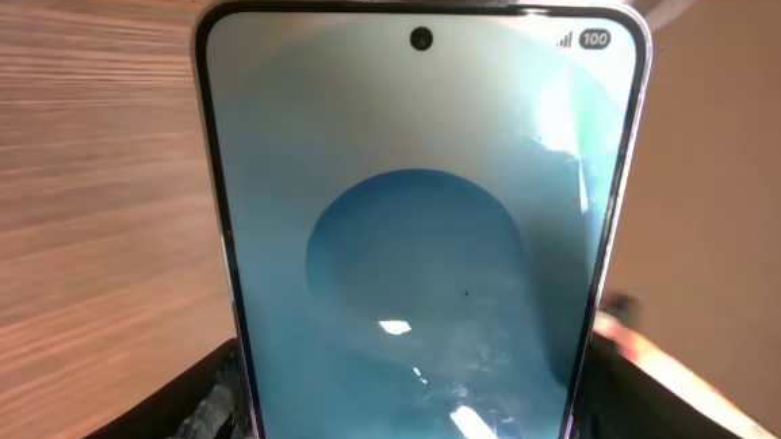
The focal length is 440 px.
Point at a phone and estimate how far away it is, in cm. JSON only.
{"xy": [421, 119], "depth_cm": 7.6}
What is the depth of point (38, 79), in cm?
12.7
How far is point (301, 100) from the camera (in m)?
0.075
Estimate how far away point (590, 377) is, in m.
0.081
